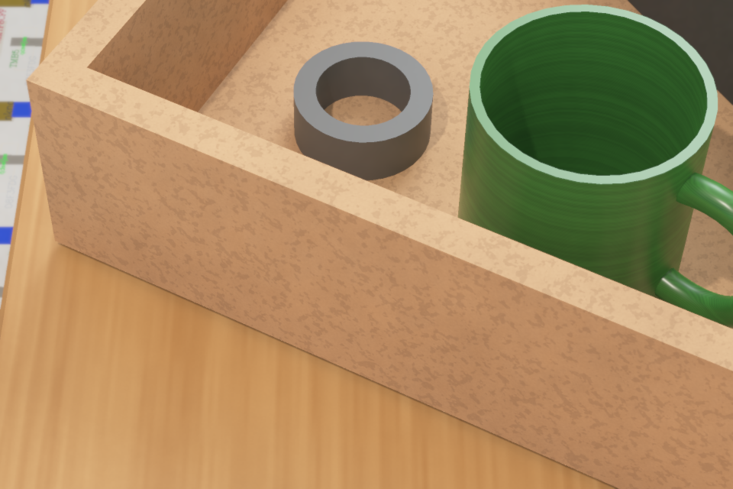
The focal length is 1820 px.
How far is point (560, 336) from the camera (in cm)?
50.2
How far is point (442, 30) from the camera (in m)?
0.658
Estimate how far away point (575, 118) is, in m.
0.588
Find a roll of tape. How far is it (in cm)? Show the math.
Location: (366, 79)
Opposite edges: (294, 110), (431, 110)
Apparent size = 431 - 294 = 137 px
Actual size ≈ 4.6 cm
Distance from the camera = focal length · actual size / apparent size = 1820 · 4.6 / 137 = 61.1 cm
